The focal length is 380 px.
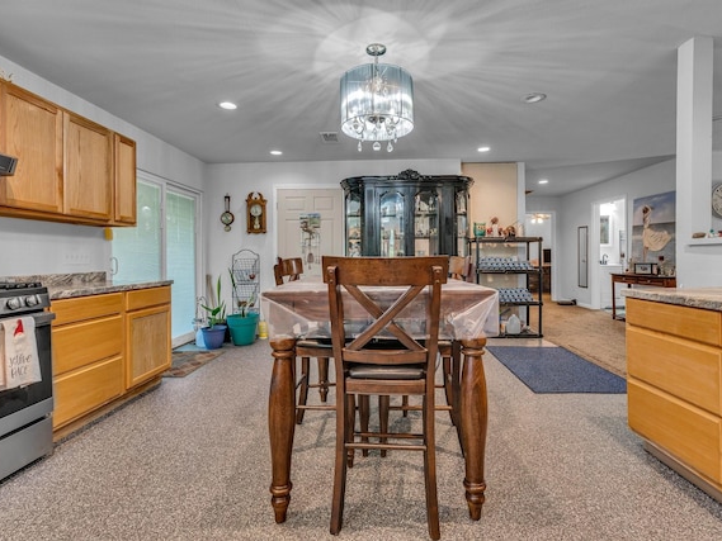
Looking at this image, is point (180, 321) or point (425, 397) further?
point (180, 321)

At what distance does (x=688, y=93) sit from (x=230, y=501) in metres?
3.48

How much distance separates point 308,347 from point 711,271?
240 cm

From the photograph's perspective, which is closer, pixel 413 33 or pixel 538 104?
pixel 413 33

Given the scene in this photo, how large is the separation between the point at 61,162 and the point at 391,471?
287 centimetres

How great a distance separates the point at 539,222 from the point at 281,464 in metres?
10.3

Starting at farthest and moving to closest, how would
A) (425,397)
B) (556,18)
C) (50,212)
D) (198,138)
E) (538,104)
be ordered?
(198,138), (538,104), (50,212), (556,18), (425,397)

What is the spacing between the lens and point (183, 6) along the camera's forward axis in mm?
2074

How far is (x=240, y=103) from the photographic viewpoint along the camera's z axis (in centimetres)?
333

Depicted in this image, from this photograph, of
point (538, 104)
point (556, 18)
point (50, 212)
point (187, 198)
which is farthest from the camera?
point (187, 198)

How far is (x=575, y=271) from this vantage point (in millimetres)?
7828

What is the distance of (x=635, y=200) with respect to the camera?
596cm

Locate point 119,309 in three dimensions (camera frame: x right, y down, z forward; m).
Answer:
(-1.69, 0.28, 2.76)

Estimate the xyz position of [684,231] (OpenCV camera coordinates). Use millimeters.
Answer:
(2092, -254, 2375)

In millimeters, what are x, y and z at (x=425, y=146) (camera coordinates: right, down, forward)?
(775, -1476, 4498)

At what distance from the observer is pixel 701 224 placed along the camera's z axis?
2327mm

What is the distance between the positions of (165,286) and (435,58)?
2.79 meters

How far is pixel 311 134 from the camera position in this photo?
412 cm

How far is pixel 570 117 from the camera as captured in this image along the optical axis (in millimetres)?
3590

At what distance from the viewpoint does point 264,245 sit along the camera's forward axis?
5.34 m

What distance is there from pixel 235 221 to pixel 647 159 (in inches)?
230

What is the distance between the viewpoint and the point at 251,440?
7.30 ft

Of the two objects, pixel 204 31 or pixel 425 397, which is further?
pixel 204 31
